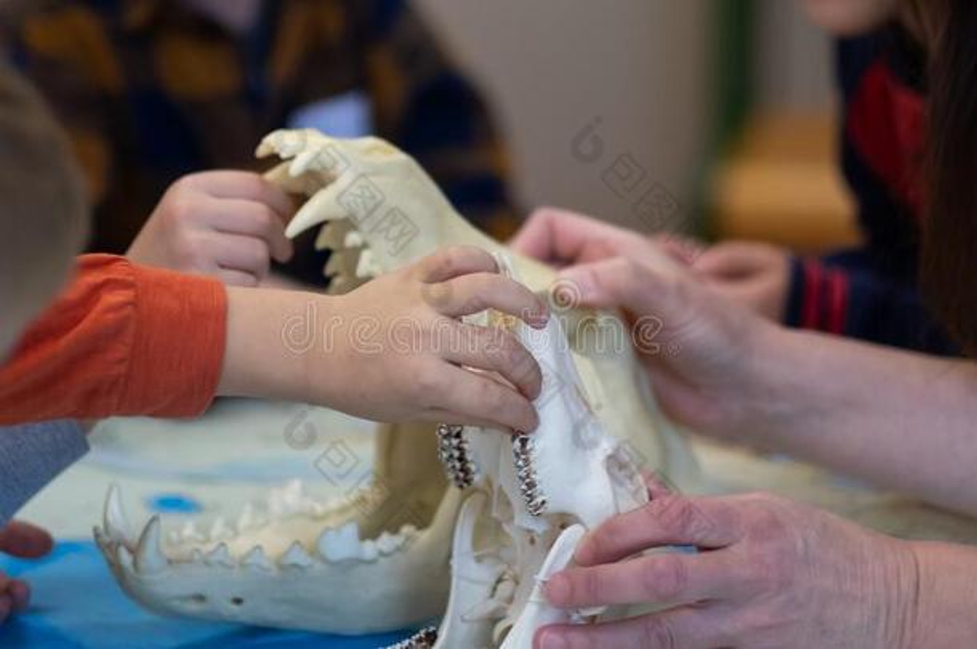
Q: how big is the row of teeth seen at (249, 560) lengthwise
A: 17.7 cm
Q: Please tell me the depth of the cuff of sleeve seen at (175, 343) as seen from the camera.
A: 112.7 cm
